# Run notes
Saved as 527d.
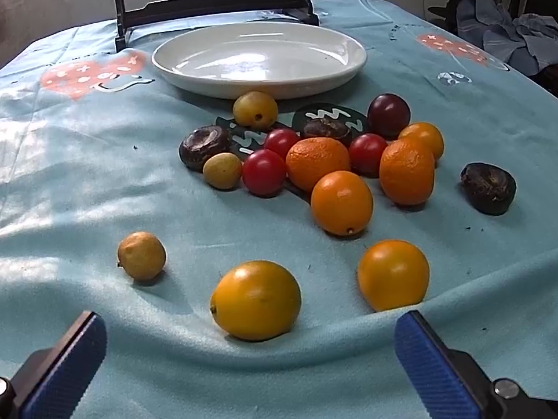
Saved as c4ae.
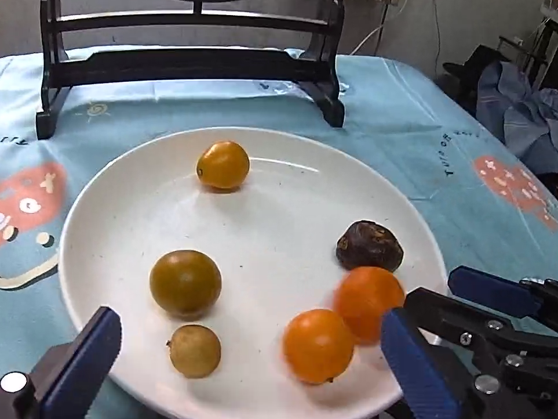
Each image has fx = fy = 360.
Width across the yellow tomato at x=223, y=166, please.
0.042 m
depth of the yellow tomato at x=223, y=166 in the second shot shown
0.273 m
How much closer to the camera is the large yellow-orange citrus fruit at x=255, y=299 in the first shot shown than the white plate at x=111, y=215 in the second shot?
0.087 m
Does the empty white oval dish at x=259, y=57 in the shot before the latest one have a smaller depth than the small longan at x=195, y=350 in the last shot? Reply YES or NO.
NO
